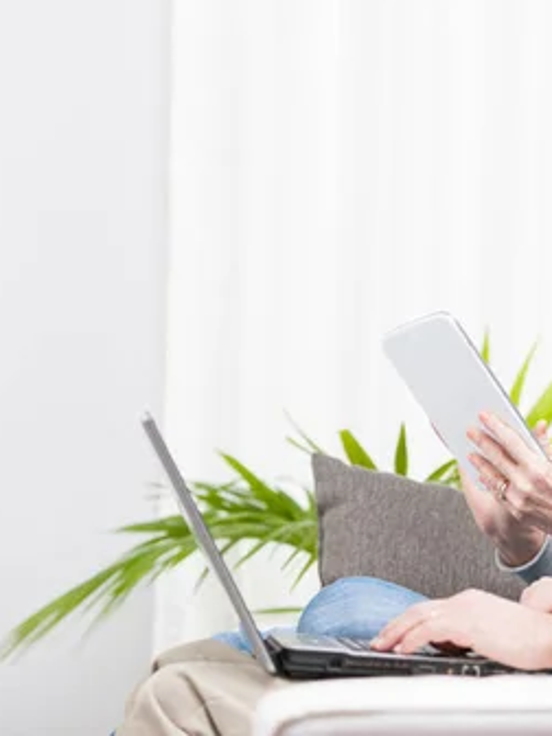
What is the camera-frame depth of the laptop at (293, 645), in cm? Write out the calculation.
Opposite edges: (139, 418), (504, 674)
Actual size across the line of sight ≈ 41.8 cm
Size in pixels = √((504 - 139)² + (674 - 418)²) = 446 px
Focal length ≈ 2940 px
Depth = focal length × actual size / size in pixels = 2940 × 41.8 / 446 = 275.5 cm
